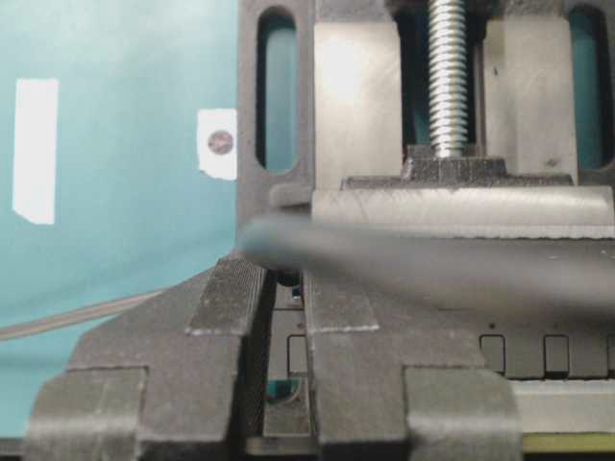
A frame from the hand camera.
**How far off is the spot at column 471, row 57 from whoever took this picture? No need to be exact.**
It's roughly 25 centimeters from the lens.

**How far off is the spot at column 330, row 36 from whoever took this picture? No need to be exact.**
It's roughly 24 centimeters from the lens.

**How far off is the spot at column 367, row 142 from whoever took this picture? No need to be exact.**
It's roughly 23 centimeters from the lens.

**How far off is the spot at column 434, row 55 from whoever took this picture? No need to be exact.**
It's roughly 22 centimeters from the lens.

**How far off is the spot at column 17, row 356 from whoever took this picture? No need to be exact.**
It's roughly 26 centimeters from the lens.

**How far off is the spot at column 77, row 47 from whoever took this picture? No need to be exact.**
It's roughly 27 centimeters from the lens.

**Is it more than 30 centimeters from the camera to the spot at column 395, row 23? (yes/no)**
no

